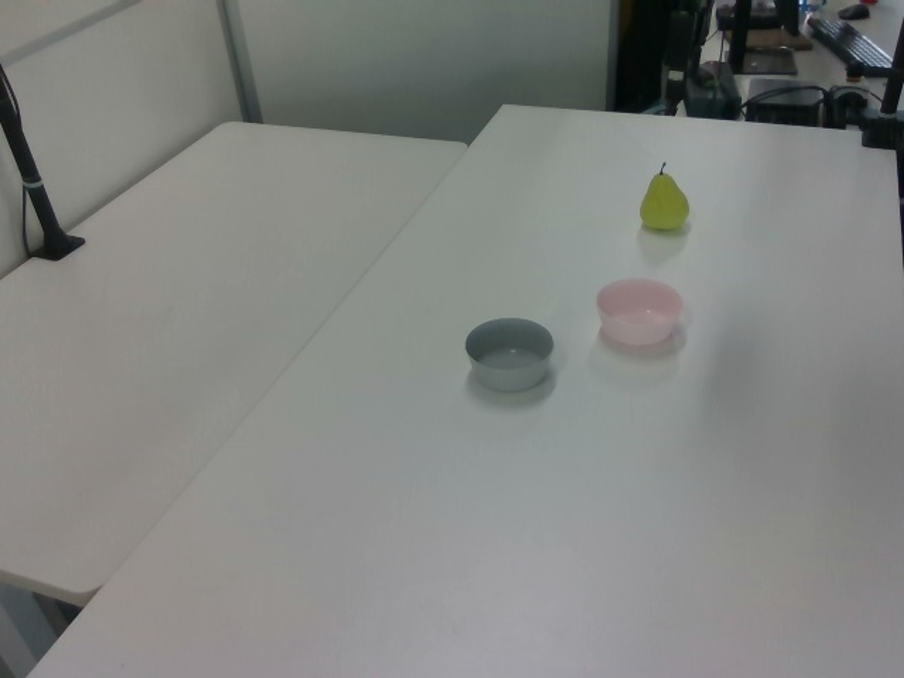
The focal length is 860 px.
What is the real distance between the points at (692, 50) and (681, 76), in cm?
3.2
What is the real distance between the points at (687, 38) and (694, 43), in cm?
3.5
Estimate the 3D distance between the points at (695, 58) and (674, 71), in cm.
10.2
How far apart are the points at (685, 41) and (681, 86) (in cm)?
6.2
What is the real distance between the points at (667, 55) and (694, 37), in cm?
5.5
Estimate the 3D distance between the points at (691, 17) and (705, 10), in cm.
7.5
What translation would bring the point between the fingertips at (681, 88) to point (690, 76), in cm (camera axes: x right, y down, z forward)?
1.9, -2.3, 3.1
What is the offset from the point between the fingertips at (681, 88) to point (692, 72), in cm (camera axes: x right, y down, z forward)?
2.2, -2.8, 2.7
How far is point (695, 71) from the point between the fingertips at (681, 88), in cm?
4.5
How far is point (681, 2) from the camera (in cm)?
97.8
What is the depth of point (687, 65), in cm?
98.2
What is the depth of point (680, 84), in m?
1.007
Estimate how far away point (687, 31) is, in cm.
96.1
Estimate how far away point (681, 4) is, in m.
0.979
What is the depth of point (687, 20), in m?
0.956
